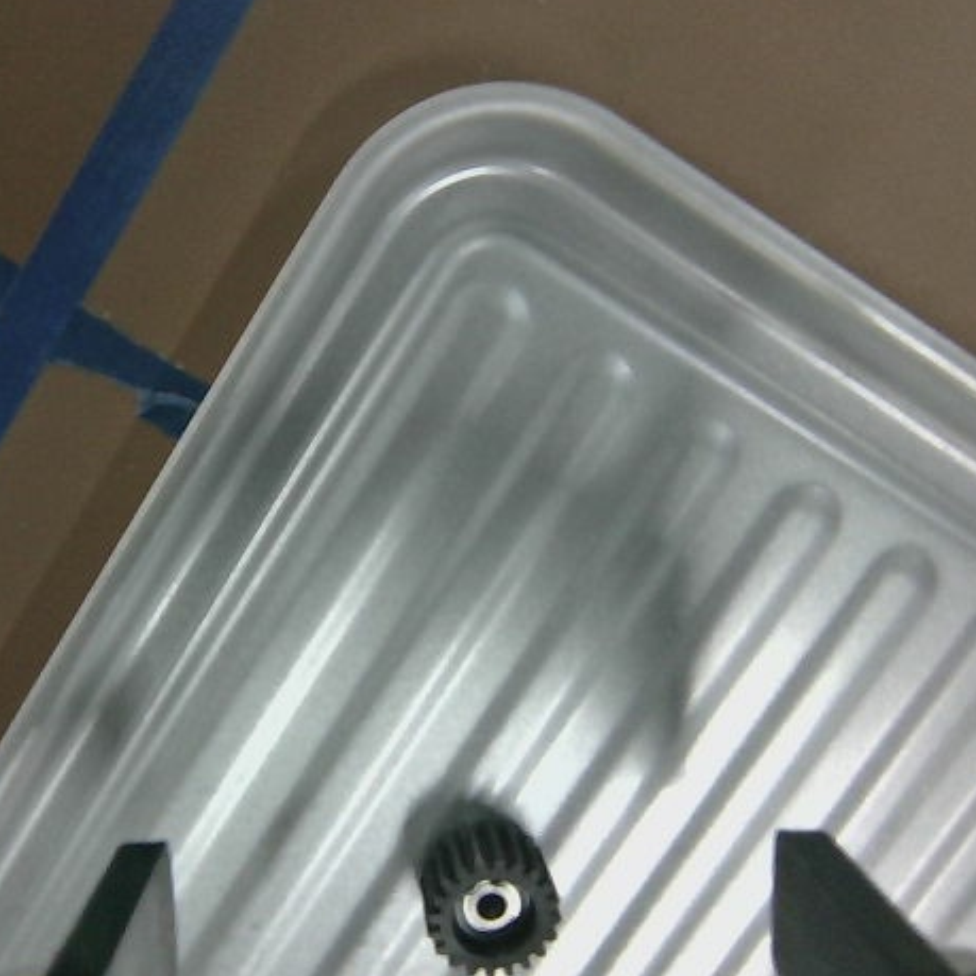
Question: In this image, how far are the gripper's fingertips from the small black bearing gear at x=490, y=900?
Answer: 0.006 meters

